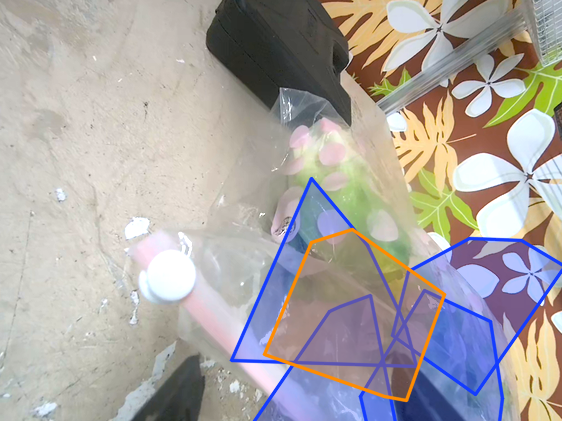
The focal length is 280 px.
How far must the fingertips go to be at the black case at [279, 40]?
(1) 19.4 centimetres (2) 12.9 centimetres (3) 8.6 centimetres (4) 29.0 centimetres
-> 4
